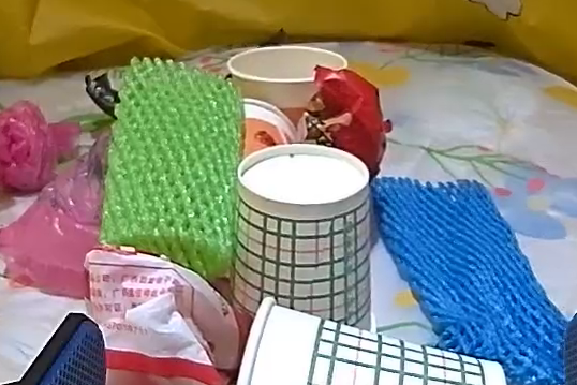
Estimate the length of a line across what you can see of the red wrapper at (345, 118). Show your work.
Physical size ≈ 4.1 cm
Opposite edges: (307, 108), (389, 130)
Apparent size = √((389 − 307)² + (130 − 108)²) = 85 px
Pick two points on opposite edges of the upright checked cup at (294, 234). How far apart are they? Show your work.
Physical size ≈ 5.3 cm
Opposite edges: (236, 234), (375, 236)
Apparent size = √((375 − 236)² + (236 − 234)²) = 139 px
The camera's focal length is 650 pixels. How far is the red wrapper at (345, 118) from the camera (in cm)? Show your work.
Distance = focal length × physical size / apparent size = 650 × 4.1 / 85 = 31.4 cm
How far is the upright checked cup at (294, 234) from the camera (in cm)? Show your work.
Distance = focal length × physical size / apparent size = 650 × 5.3 / 139 = 24.8 cm
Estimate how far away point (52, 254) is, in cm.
29.6
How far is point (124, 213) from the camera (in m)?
0.237
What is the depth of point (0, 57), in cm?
52.4
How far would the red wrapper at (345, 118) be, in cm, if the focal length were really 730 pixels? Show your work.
Distance = focal length × physical size / apparent size = 730 × 4.1 / 85 = 35.2 cm
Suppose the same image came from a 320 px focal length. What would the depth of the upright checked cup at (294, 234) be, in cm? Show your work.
Distance = focal length × physical size / apparent size = 320 × 5.3 / 139 = 12.2 cm
